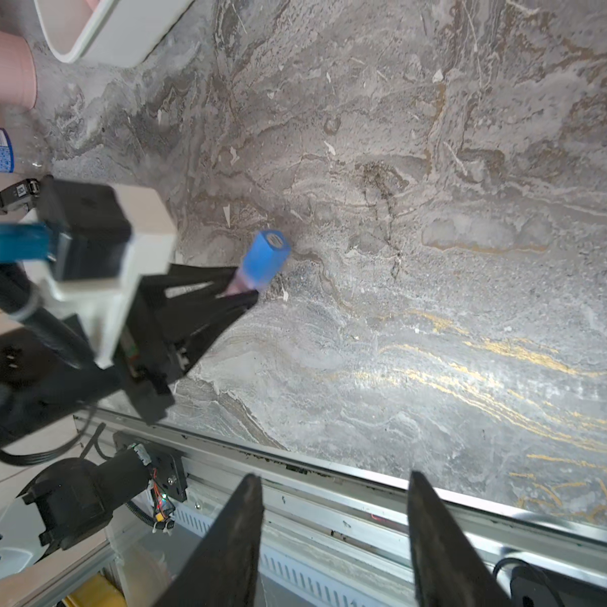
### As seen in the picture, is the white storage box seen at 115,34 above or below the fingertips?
The white storage box seen at 115,34 appears above the fingertips in the picture.

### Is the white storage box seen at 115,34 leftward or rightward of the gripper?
For the white storage box seen at 115,34, it's left.

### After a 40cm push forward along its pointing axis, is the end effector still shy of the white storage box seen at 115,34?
No

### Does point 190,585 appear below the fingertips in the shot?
Yes.

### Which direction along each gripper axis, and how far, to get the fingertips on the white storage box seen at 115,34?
In the end effector's own frame, reaching the white storage box seen at 115,34 takes a move of 18.8cm to the left, 14.6cm up and 28.2cm forward.

